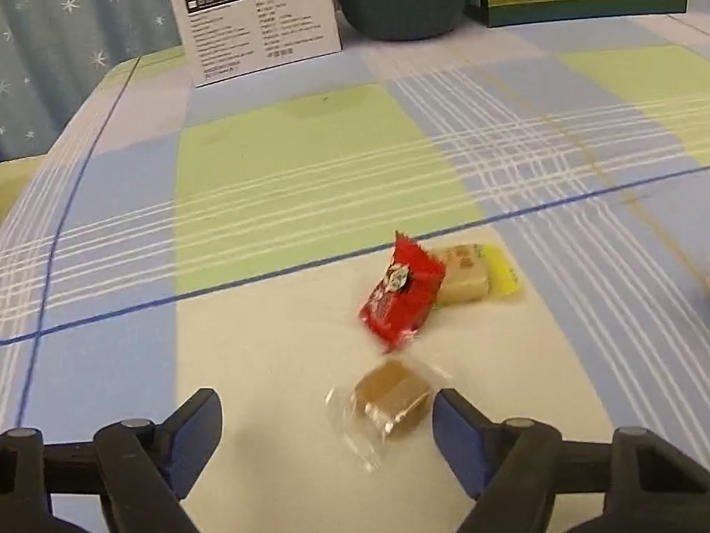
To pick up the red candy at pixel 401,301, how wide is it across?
21 mm.
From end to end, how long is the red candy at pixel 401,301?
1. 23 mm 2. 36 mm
2. 36 mm
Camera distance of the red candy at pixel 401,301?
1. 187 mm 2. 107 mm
1. 187 mm
